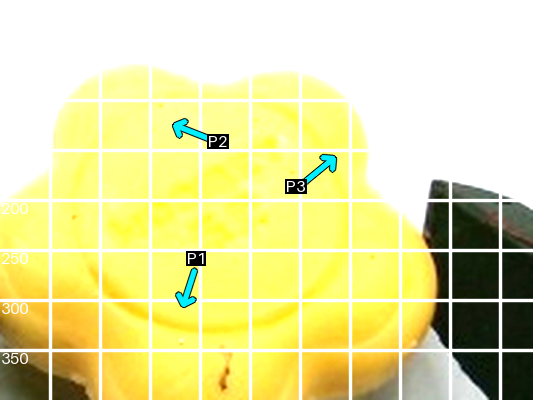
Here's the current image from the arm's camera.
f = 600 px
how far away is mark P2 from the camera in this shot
Around 0.079 meters.
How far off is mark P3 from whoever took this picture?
Around 0.077 meters.
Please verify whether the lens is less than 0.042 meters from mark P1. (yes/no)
No.
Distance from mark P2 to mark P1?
Around 0.025 meters.
